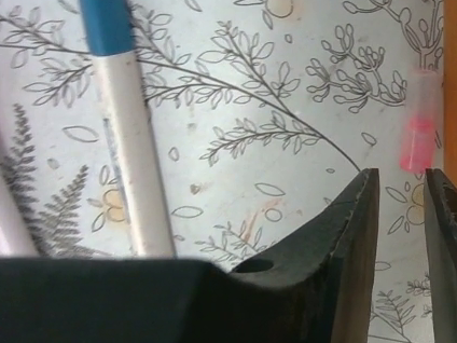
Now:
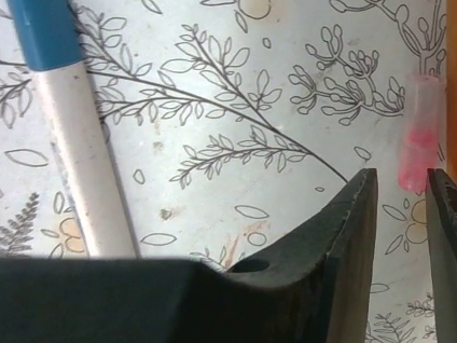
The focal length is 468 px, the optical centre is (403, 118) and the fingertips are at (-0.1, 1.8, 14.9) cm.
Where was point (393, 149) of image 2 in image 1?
[395, 135]
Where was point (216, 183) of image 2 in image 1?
[239, 162]
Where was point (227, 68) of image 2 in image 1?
[254, 59]
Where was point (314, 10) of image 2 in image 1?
[329, 11]
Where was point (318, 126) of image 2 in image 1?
[330, 113]
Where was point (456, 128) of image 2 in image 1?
[451, 117]
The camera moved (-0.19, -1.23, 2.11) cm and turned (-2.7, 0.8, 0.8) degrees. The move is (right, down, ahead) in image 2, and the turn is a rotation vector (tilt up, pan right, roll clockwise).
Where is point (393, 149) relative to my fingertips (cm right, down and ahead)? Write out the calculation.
In image 1: (395, 135)
Lens distortion: small
With the camera's turn undone = (395, 135) rotated by (2.7, -0.8, -0.8) degrees = (389, 113)
Shift in y = 113 - 149 = -36 px
Pixels from centre = 113 - 118 = -5 px
Depth = (focal length · move down - pixels from centre · move ahead) / shift = (468 · (-1.23) - (-5) · 2.11) / (-36) = (-575.64 - (-10.55)) / (-36) = -565.09 / (-36) = 15.7 cm
Right of the camera = (x - centre x) · depth / focal length = (393 - 403) · 15.7 / 468 = -0.3 cm
Down from the camera = (y - centre y) · depth / focal length = (149 - 118) · 15.7 / 468 = 1.0 cm
From the fingertips = (right, down, depth) - fingertips = (-0.3, 1.0, 15.7) - (-0.1, 1.8, 14.9) = (-0.2, -0.8, 0.8) cm
Between the fingers? maybe
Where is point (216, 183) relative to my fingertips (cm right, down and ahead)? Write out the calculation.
In image 1: (239, 162)
Lens distortion: small
With the camera's turn undone = (239, 162) rotated by (2.7, -0.8, -0.8) degrees = (233, 142)
Shift in y = 142 - 183 = -41 px
Pixels from centre = 142 - 118 = 24 px
Depth = (focal length · move down - pixels from centre · move ahead) / shift = (468 · (-1.23) - 24 · 2.11) / (-41) = (-575.64 - 50.64) / (-41) = -626.28 / (-41) = 15.3 cm
Right of the camera = (x - centre x) · depth / focal length = (216 - 403) · 15.3 / 468 = -6.1 cm
Down from the camera = (y - centre y) · depth / focal length = (183 - 118) · 15.3 / 468 = 2.1 cm
From the fingertips = (right, down, depth) - fingertips = (-6.1, 2.1, 15.3) - (-0.1, 1.8, 14.9) = (-6.0, 0.3, 0.4) cm
Between the fingers? no
